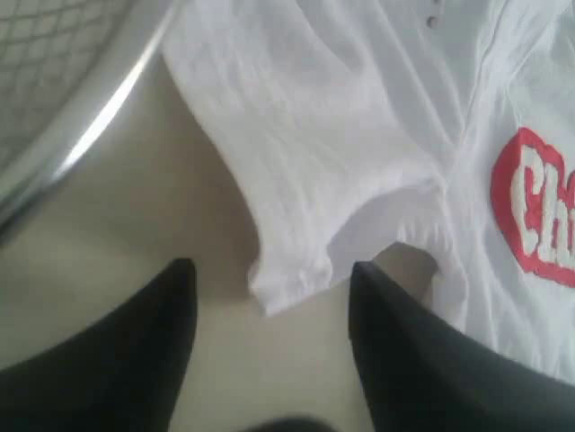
**Question:** distance camera the point at x=211, y=349
Measure in centimetres. Digits only.
**Answer:** 14.0

**Question:** Which one is more distant from the lens: the point at x=526, y=355 or the point at x=318, y=284?
**Answer:** point at x=526, y=355

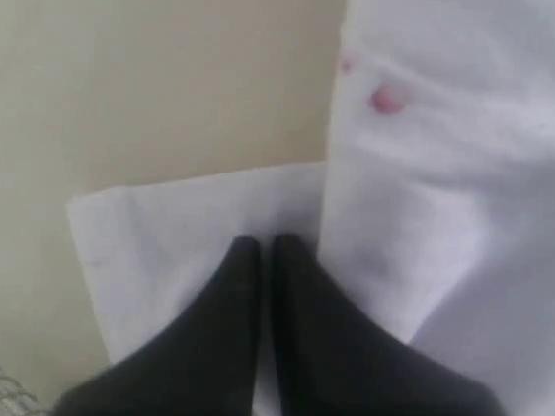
**Question:** distance camera the point at x=320, y=110
Measure in centimetres. Digits only.
**Answer:** 12.0

**Question:** Which one is more distant from the lens: the point at x=6, y=263 or the point at x=214, y=125?
**Answer:** point at x=6, y=263

